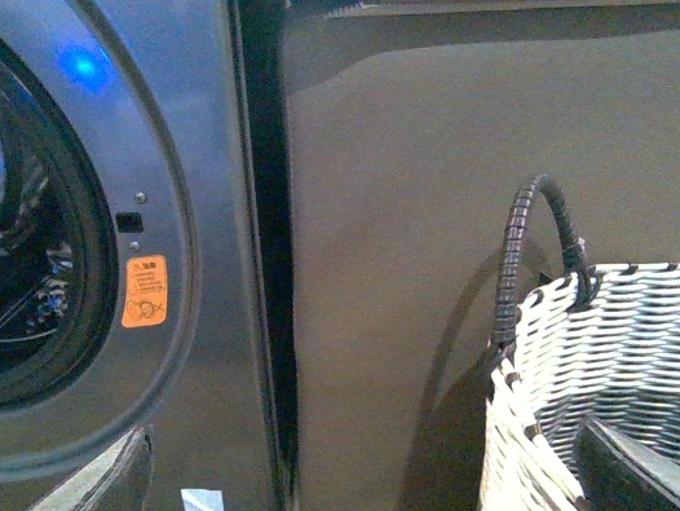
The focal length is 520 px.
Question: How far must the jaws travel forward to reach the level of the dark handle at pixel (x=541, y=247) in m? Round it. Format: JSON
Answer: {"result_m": 0.28}

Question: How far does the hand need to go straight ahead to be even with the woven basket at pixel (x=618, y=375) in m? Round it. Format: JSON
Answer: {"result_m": 0.27}

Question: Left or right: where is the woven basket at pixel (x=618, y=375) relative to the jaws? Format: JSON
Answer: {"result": "right"}

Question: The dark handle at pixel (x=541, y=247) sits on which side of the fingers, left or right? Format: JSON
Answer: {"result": "right"}

